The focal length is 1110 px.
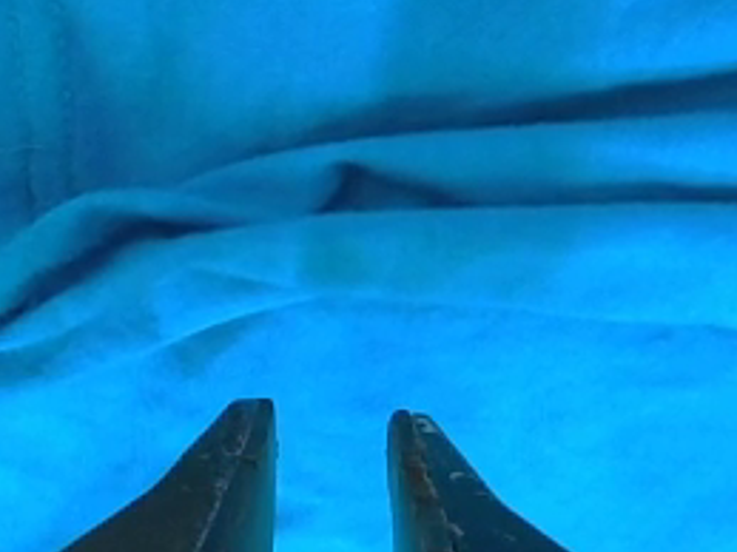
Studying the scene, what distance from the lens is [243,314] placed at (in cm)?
16.8

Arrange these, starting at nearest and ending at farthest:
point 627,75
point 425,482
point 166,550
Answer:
point 166,550 < point 425,482 < point 627,75

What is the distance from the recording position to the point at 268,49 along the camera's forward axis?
155 millimetres

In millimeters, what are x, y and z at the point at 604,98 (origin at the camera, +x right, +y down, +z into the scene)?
(32, -24, 149)

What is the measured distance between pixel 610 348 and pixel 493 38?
0.186ft

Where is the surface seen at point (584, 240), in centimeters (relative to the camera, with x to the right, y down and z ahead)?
(2.9, -0.5, 14.8)

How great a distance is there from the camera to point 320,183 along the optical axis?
0.155 meters

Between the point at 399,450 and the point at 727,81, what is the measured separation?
6.5cm

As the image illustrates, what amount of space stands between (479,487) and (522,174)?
2.05 inches

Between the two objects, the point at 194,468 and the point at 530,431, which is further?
the point at 530,431

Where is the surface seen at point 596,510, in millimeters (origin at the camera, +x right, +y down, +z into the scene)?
(40, 42, 197)

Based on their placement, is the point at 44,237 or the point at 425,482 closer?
the point at 425,482

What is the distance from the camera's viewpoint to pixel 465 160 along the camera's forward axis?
15.1 centimetres

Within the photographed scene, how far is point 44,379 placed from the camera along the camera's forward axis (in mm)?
167

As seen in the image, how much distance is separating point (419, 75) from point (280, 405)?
67 mm

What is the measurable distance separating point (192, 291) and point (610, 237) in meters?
0.060

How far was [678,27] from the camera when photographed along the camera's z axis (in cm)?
14.2

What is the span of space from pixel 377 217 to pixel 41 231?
46 millimetres

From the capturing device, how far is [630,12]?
5.63 inches

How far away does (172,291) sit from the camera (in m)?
0.161

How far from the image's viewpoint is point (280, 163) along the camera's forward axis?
0.510 ft

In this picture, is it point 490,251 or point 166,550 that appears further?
point 490,251

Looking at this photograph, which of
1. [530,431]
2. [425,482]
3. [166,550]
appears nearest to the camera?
[166,550]
